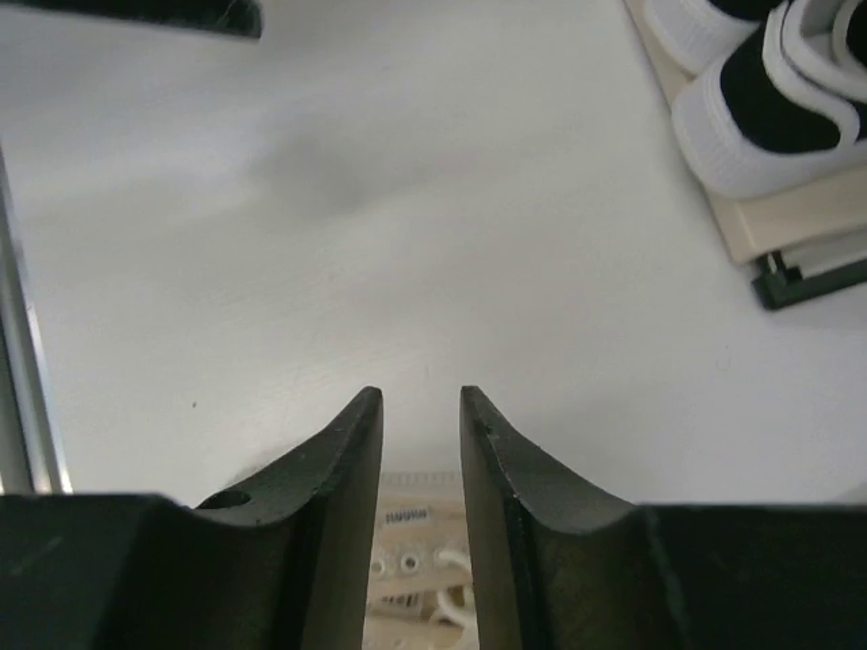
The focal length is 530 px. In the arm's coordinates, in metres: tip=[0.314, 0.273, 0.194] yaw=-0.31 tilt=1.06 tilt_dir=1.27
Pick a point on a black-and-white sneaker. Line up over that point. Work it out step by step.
Black-and-white sneaker: pixel (772, 121)
Spot straight below the gripper: (428, 417)
Error right in the picture: about 0.168 m
Error up in the picture: about 0.140 m
Picture right, in the arm's axes = (cos(yaw), sin(yaw)) = (cos(-0.31), sin(-0.31)) = (0.952, -0.305)
Picture up, in the arm's axes = (-sin(yaw), cos(yaw)) = (0.305, 0.952)
Move = error right * picture right + error up * picture up = 0.168 * (0.952, -0.305) + 0.140 * (0.305, 0.952) = (0.203, 0.082) m
Goal = tip + move = (0.314, 0.273) + (0.203, 0.082) = (0.517, 0.355) m
Length of the move = sqrt(0.203^2 + 0.082^2) = 0.219 m
Lined up before the move (within 0.02 m)? 0.219 >= 0.02, so no
